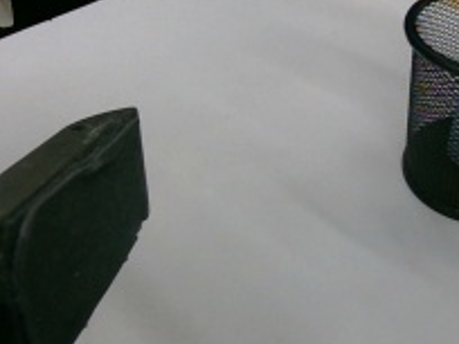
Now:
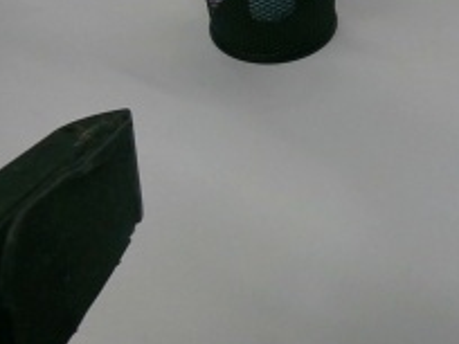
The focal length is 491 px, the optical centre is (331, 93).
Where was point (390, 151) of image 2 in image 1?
out of view
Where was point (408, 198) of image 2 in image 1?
out of view
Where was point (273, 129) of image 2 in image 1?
out of view
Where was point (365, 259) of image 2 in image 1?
out of view
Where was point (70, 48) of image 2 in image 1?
[256, 165]
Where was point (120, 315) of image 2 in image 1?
out of view
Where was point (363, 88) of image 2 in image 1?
out of view
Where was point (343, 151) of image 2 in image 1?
out of view
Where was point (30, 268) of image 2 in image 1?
on the gripper
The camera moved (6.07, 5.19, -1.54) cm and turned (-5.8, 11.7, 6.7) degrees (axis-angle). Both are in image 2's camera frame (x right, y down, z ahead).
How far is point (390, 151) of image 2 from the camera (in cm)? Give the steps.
Match in image 1: out of view, so can't triangulate
Depth ≈ 24.4 cm
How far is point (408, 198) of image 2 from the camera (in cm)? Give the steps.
Match in image 1: out of view, so can't triangulate
Depth ≈ 22.3 cm
